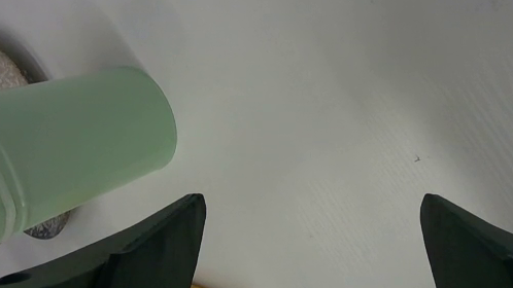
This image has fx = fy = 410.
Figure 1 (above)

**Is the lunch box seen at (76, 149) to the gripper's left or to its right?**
left

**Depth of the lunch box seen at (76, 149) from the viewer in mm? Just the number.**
293

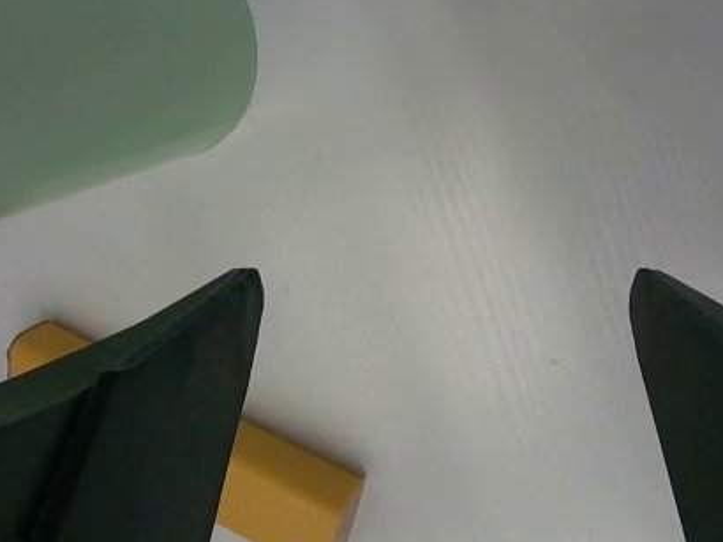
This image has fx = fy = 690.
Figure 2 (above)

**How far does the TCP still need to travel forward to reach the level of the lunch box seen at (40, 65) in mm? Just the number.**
76

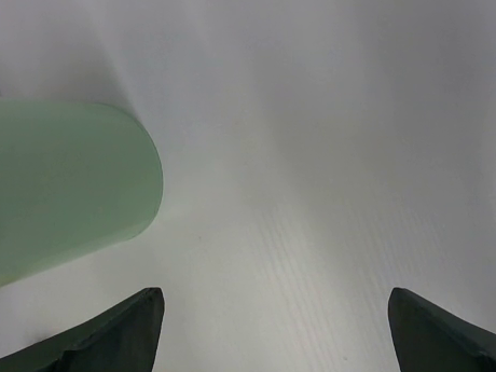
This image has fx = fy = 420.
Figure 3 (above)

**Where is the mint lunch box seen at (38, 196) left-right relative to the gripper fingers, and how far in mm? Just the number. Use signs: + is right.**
-118

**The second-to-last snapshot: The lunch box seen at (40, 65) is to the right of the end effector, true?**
No.

